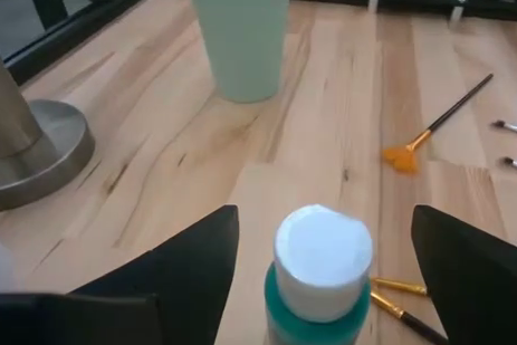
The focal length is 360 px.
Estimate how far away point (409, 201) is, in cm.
23.8
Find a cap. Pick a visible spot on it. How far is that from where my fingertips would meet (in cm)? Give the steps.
Where the fingertips would meet: at (332, 220), depth ≈ 11.0 cm
Cap: at (323, 239), depth ≈ 9.7 cm
Ahead = object depth - fingertip depth = 9.7 - 11.0 = -1.3 cm
Right of the fingertips ≈ -0.4 cm
Down from the fingertips ≈ 0.3 cm
Distance = √(ahead² + right² + down²) = √((-1.3)² + (-0.4)² + 0.3²) = 1.4 cm
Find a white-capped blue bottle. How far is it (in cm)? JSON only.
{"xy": [317, 272], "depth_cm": 9.1}
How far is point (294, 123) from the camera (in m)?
0.295
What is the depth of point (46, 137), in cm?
24.8
